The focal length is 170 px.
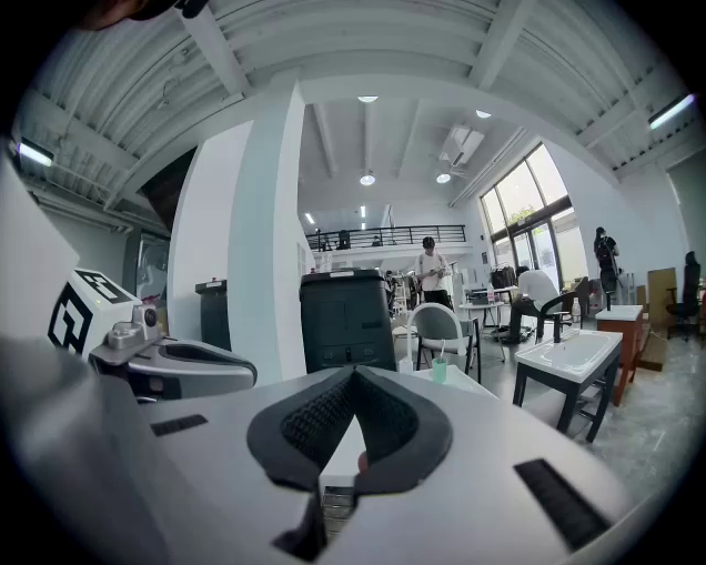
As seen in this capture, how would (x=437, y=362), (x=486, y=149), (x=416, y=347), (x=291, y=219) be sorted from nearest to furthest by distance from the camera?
(x=437, y=362), (x=291, y=219), (x=416, y=347), (x=486, y=149)

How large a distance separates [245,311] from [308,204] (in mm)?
6334

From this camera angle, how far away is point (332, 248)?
6391 mm

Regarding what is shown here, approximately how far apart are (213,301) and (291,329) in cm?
66.1

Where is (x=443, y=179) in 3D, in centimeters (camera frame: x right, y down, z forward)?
(323.7, -372.1, 501.0)

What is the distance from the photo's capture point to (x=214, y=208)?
1242 millimetres

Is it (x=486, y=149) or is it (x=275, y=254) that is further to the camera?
(x=486, y=149)

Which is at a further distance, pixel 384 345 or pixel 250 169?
pixel 384 345

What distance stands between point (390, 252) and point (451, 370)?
5846mm

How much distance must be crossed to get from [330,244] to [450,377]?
618.1 cm

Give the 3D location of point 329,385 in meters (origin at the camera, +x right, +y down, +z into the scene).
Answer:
(-0.013, 0.056, 0.082)

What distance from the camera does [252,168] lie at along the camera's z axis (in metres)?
0.59

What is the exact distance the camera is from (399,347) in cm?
253.1

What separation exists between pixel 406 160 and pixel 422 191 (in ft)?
5.04

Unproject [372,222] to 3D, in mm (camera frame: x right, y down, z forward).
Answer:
(778, -2416, 6490)

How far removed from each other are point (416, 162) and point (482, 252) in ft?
13.43

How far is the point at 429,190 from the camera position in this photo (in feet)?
19.52

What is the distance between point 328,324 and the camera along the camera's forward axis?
925 mm

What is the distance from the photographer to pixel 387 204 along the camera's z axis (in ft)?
20.24

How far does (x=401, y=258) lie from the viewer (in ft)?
20.30

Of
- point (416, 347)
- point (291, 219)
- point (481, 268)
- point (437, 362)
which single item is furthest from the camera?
point (481, 268)

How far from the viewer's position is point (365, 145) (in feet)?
14.09
